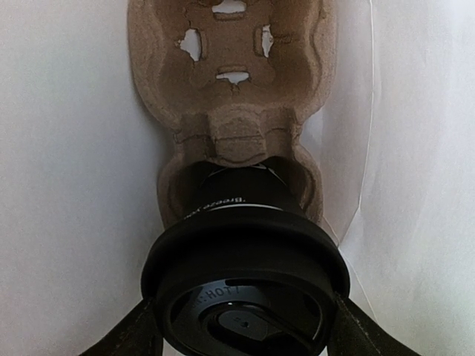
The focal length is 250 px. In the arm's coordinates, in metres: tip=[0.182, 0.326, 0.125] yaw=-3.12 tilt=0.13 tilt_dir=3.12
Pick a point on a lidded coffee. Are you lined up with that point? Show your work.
Lidded coffee: pixel (245, 274)
Going straight down, the gripper lands at: (245, 311)
Error right in the image ≈ -0.001 m
Error up in the image ≈ 0.033 m
Image right, in the arm's axes = (cos(yaw), sin(yaw)) = (cos(-3.12), sin(-3.12)) = (-1.000, -0.022)
Image up, in the arm's axes = (-sin(yaw), cos(yaw)) = (0.022, -1.000)
Move = error right · image right + error up · image up = -0.001 · (-1.000, -0.022) + 0.033 · (0.022, -1.000) = (0.002, -0.033) m
Target = tip + move = (0.182, 0.326) + (0.002, -0.033) = (0.184, 0.293) m
Distance to move = √(0.002² + (-0.033)²) = 0.033 m
Lined up (within 0.02 m)? 0.033 ≥ 0.02, so no
